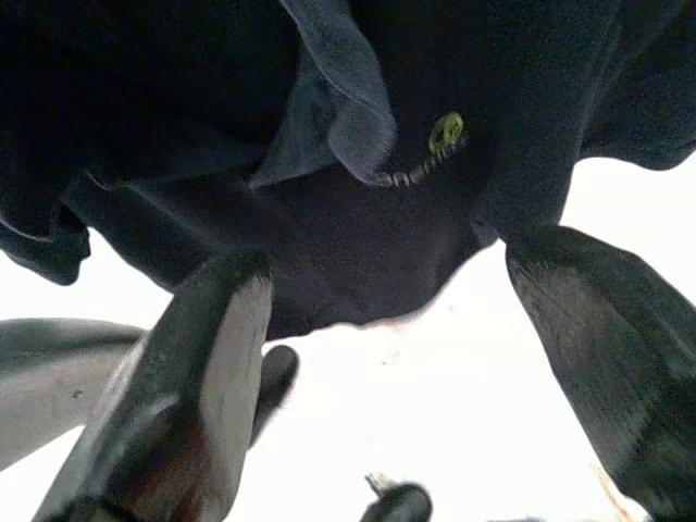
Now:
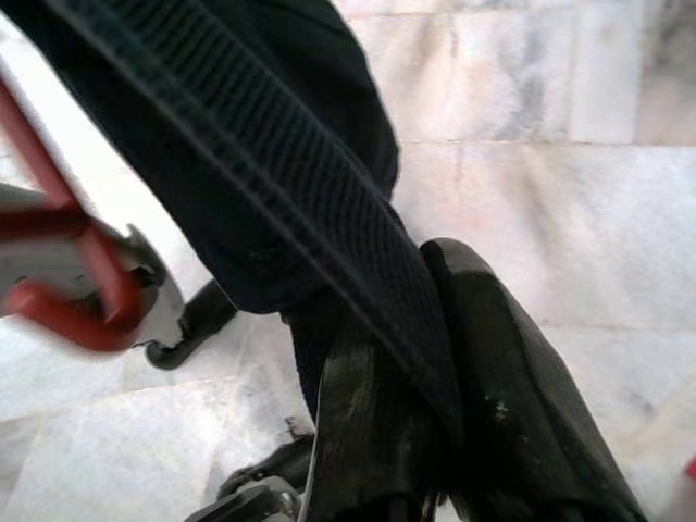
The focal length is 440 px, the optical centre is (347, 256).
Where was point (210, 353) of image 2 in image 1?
[281, 416]
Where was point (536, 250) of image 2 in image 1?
hidden
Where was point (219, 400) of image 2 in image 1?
[297, 460]
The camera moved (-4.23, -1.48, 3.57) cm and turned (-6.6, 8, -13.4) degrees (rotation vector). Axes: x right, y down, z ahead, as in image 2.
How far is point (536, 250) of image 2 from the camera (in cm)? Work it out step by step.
Same point in image 1: hidden, so can't triangulate
Depth ≈ 68.3 cm
